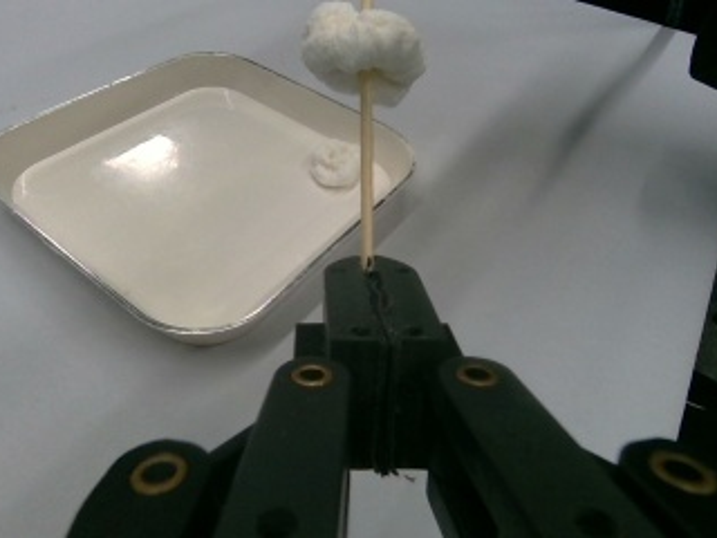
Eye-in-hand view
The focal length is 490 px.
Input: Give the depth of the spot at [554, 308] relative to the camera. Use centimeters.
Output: Measured from the camera, the spot at [554, 308] is 20.3 cm away.
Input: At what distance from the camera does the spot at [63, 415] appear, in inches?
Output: The camera sees the spot at [63, 415] at a depth of 5.6 in.
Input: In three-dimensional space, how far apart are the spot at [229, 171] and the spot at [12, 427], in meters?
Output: The spot at [229, 171] and the spot at [12, 427] are 0.137 m apart.
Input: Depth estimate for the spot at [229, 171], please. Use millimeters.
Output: From the viewpoint of this photo, the spot at [229, 171] is 226 mm away.
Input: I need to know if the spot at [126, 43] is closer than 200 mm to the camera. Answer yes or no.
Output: No
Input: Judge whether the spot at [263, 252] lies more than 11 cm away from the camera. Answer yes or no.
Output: Yes
